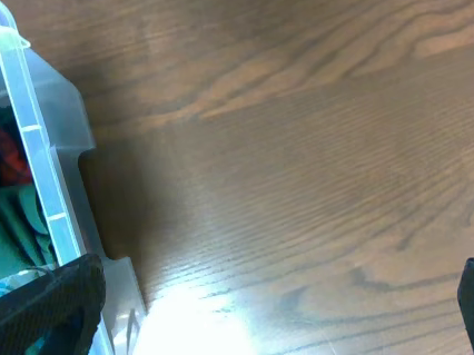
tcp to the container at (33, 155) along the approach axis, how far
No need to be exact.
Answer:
11 centimetres.
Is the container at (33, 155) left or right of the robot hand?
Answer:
Left!
